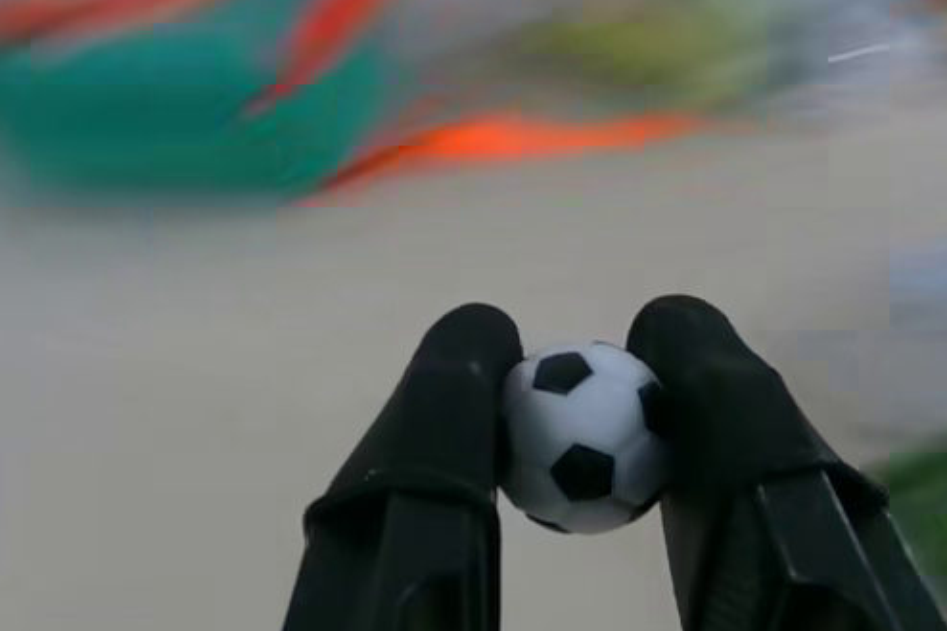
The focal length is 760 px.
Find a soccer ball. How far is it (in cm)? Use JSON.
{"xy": [579, 438], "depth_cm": 7.5}
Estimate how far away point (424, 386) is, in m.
0.07
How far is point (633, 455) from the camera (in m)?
0.08
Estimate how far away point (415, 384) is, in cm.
7.4
